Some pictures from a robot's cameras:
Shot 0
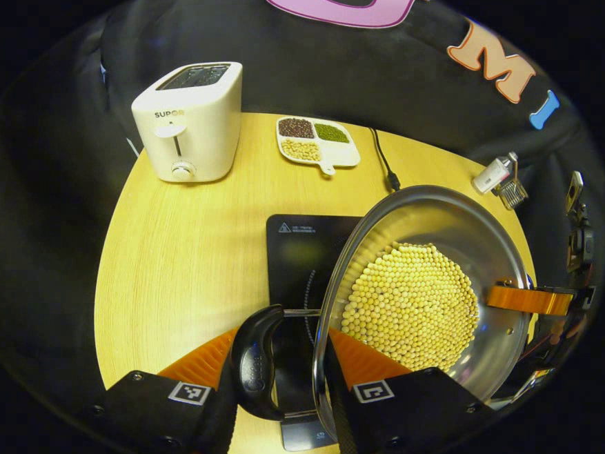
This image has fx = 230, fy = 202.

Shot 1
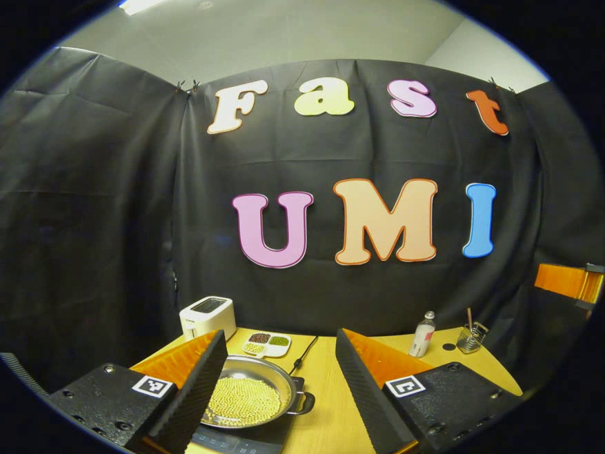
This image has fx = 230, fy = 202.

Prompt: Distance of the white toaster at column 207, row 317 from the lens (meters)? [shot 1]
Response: 0.606

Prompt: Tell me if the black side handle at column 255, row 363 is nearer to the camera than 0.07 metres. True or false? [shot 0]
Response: False.

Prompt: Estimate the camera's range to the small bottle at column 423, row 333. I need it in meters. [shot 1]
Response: 0.517

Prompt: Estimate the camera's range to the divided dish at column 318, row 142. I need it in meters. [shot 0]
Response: 0.400

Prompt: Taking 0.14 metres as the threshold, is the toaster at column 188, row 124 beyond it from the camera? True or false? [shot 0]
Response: True.

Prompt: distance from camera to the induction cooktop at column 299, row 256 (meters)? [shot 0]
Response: 0.242

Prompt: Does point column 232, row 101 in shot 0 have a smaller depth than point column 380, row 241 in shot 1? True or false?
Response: True.

